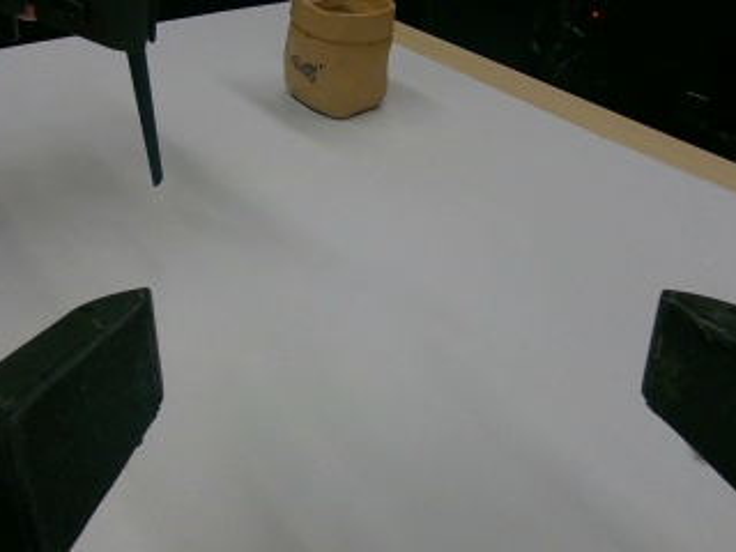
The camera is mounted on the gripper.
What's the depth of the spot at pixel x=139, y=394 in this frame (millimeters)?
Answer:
Approximately 79mm.
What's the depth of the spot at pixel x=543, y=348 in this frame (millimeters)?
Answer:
Approximately 234mm.
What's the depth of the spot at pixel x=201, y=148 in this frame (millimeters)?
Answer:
Approximately 337mm.
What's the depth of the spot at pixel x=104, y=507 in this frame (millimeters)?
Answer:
Approximately 168mm.
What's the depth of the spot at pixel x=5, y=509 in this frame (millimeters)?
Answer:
Approximately 54mm.
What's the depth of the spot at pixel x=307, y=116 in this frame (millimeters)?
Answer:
Approximately 381mm.
